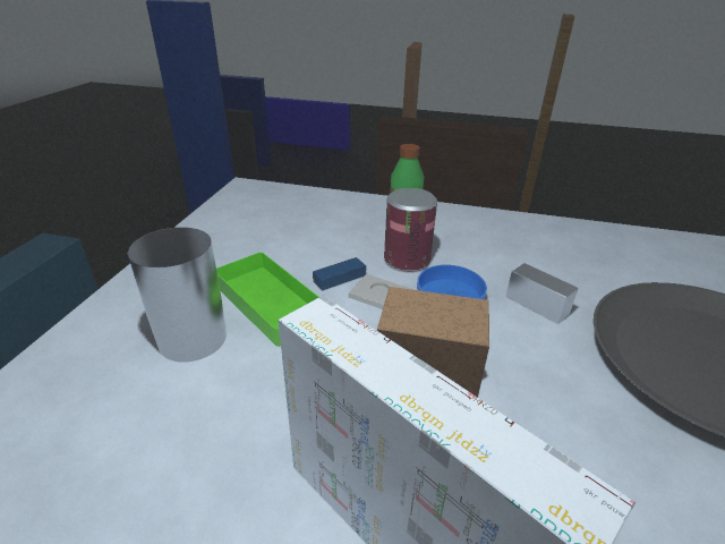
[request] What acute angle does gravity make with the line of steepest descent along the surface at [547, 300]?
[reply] Roughly 0°.
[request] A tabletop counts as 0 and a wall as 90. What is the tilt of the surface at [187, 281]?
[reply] Roughly 90°.
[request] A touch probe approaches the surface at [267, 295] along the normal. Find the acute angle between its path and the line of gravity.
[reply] Roughly 0°.
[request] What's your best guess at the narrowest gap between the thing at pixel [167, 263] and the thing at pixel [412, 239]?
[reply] Roughly 262 mm.
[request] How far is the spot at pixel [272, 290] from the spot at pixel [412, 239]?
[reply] Roughly 217 mm.
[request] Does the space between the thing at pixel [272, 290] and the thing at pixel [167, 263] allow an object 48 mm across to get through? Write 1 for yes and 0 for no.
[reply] 0
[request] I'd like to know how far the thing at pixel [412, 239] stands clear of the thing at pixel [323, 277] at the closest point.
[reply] Roughly 43 mm.
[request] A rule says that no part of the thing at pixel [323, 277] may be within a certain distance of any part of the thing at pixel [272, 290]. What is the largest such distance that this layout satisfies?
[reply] Roughly 32 mm.
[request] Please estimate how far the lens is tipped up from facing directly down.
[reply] Roughly 56°.
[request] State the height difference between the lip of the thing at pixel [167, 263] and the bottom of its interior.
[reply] Roughly 129 mm.
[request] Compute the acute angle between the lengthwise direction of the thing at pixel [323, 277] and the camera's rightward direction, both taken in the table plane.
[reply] Roughly 33°.
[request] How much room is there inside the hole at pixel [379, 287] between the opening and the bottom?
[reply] Roughly 6 mm.
